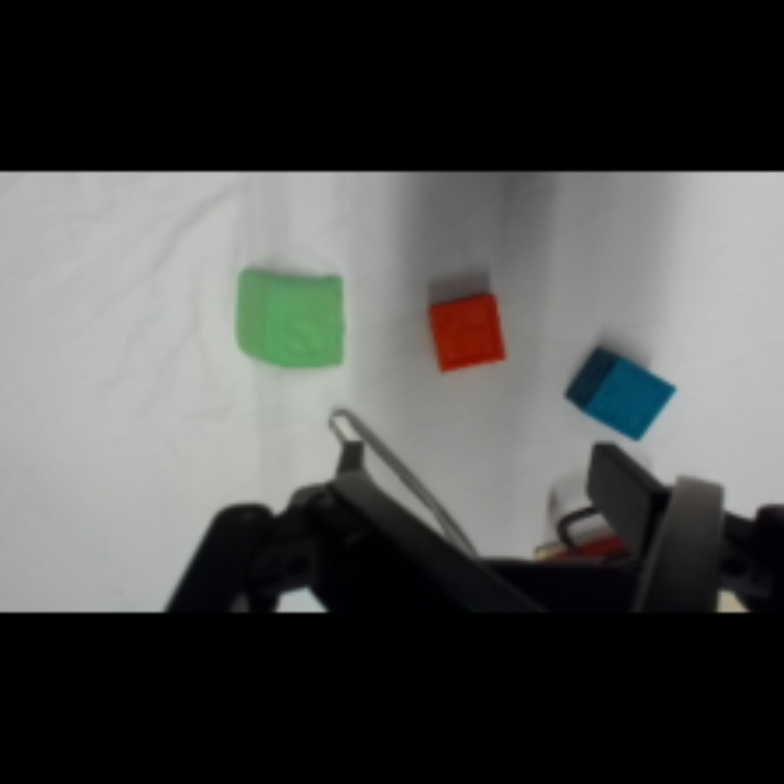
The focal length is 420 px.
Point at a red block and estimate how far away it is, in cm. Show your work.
Position in the image: (467, 334)
Endpoints: (434, 339), (499, 326)
Span in pixels = sqrt((499 - 434)^2 + (339 - 326)^2) = 66 px
Actual span ≈ 5.6 cm
Distance from the camera = focal length * actual span / span in pixels = 420 * 5.6 / 66 = 35.6 cm
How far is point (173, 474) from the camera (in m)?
0.464
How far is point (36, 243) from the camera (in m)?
0.410
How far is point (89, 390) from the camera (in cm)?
44.5
